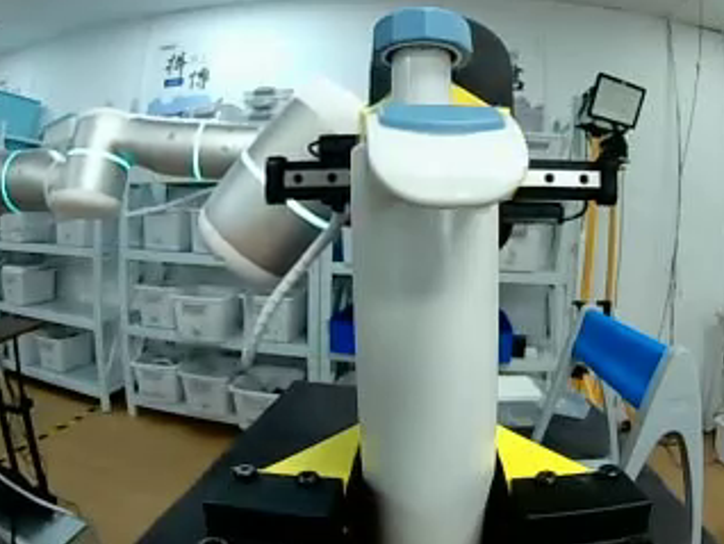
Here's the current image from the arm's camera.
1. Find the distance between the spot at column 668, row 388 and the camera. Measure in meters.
0.35
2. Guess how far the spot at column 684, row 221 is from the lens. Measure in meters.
2.43
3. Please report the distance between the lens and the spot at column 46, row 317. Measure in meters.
2.62
